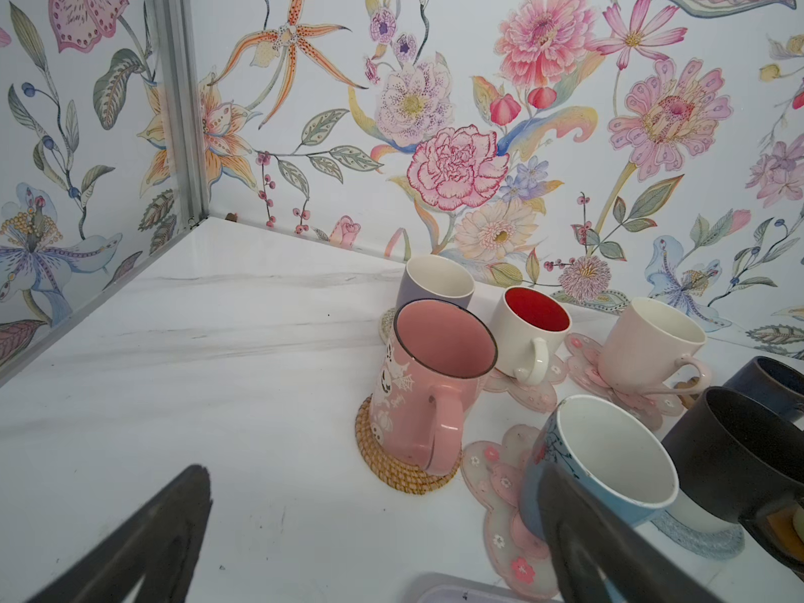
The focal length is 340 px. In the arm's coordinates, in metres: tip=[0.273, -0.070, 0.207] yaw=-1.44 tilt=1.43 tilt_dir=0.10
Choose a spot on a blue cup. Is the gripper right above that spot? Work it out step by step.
Blue cup: pixel (595, 440)
Where the gripper would land: below the picture
Error right in the picture ≈ 0.214 m
Error up in the picture ≈ 0.116 m
Picture right, in the arm's axes = (cos(yaw), sin(yaw)) = (cos(-1.44), sin(-1.44)) = (0.130, -0.991)
Picture up, in the arm's axes = (-sin(yaw), cos(yaw)) = (0.991, 0.130)
Move = error right × picture right + error up × picture up = 0.214 × (0.130, -0.991) + 0.116 × (0.991, 0.130) = (0.143, -0.197) m
Target = tip + move = (0.273, -0.070) + (0.143, -0.197) = (0.416, -0.267) m
Length of the move = √(0.143² + (-0.197)²) = 0.243 m
Lined up (within 0.02 m)? 0.243 ≥ 0.02, so no
